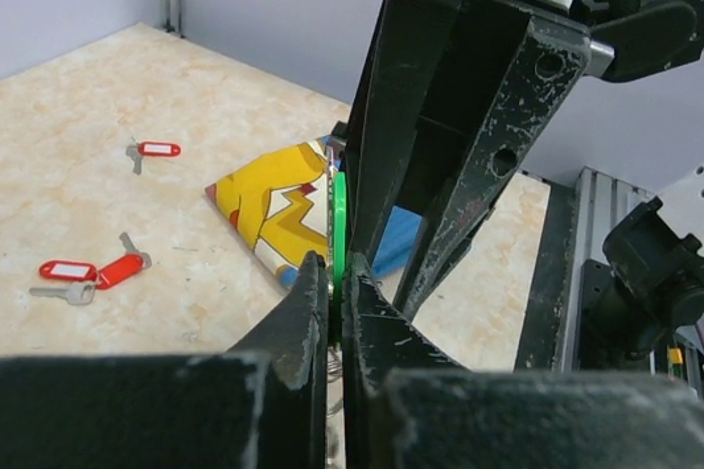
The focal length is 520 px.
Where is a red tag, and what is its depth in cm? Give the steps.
Pixel: (62, 271)
Edge pixels: (38, 270), (97, 270)
Size in pixels = 97 − 38 = 59 px
Physical size ≈ 4.9 cm
Depth = focal length × physical size ÷ size in pixels = 520 × 4.9 ÷ 59 = 43.2 cm
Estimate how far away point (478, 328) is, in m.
0.503
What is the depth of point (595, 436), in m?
0.031
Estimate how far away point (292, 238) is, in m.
0.515
